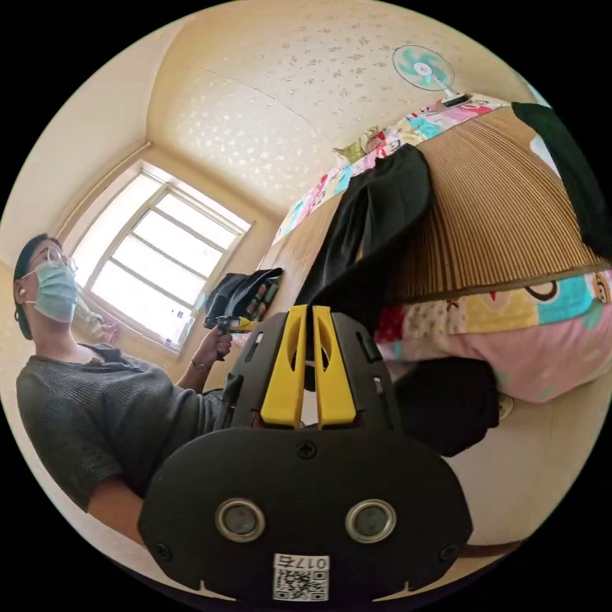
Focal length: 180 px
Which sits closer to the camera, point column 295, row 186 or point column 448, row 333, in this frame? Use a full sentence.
Comparing how far point column 295, row 186 and point column 448, row 333 are from the camera, the nearer is point column 448, row 333.

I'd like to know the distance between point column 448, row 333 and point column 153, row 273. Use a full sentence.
distance from point column 448, row 333 to point column 153, row 273 is roughly 2.38 meters

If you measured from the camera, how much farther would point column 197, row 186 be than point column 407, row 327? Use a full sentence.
The extra depth of point column 197, row 186 over point column 407, row 327 is 1.37 meters.

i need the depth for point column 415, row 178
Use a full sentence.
Measured from the camera, point column 415, row 178 is 0.42 meters away.

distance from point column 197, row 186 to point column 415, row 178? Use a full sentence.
A string stretched from point column 197, row 186 to point column 415, row 178 would measure 2.36 meters.

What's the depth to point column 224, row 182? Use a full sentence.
Along the camera's viewing axis, point column 224, row 182 is 1.80 meters out.

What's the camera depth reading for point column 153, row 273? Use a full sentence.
The distance between the lens and point column 153, row 273 is 1.58 meters.

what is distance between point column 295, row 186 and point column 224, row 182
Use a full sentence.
Measured in 3D, the distance from point column 295, row 186 to point column 224, row 182 is 0.96 meters.

